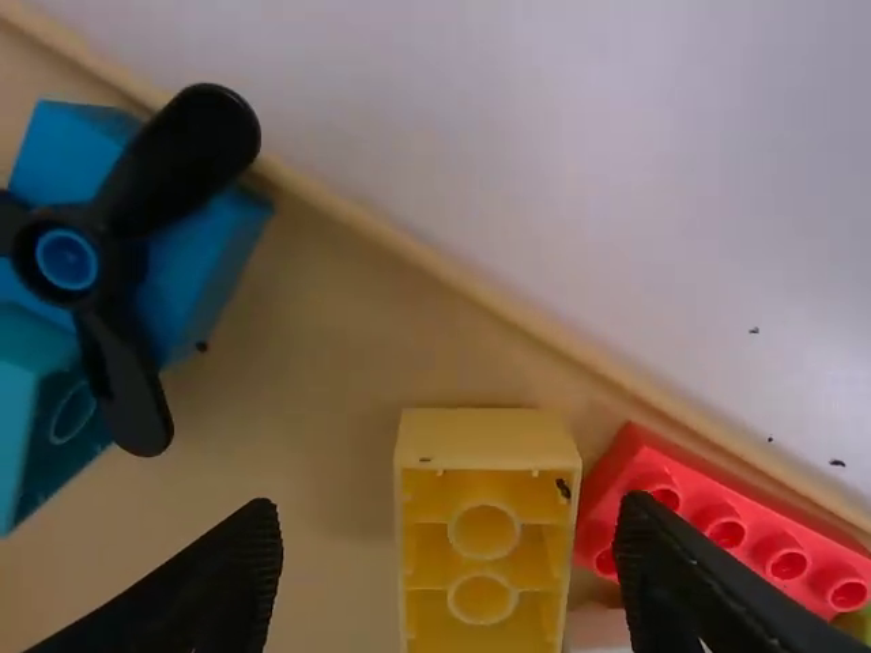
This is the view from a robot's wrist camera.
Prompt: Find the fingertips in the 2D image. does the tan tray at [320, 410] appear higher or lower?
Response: higher

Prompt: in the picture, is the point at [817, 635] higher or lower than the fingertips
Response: lower

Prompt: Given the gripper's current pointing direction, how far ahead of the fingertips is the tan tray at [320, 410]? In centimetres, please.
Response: 2.6

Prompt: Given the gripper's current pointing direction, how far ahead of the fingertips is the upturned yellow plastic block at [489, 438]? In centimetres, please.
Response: 1.0

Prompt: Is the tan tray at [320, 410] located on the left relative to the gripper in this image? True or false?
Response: true

